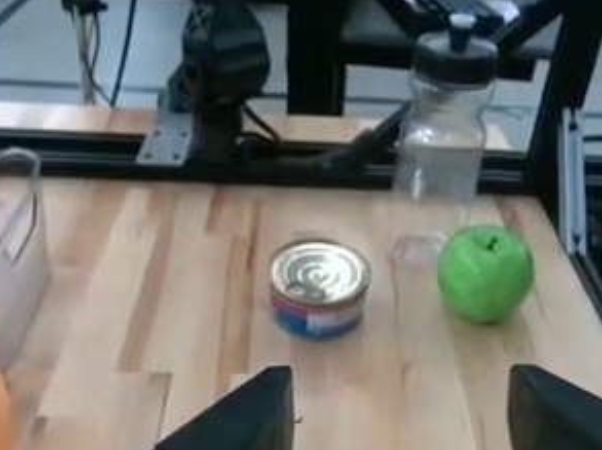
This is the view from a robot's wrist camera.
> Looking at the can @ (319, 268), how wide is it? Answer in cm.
Looks like 7.5 cm.
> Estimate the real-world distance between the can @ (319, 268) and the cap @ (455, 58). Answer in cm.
19.7 cm or so.
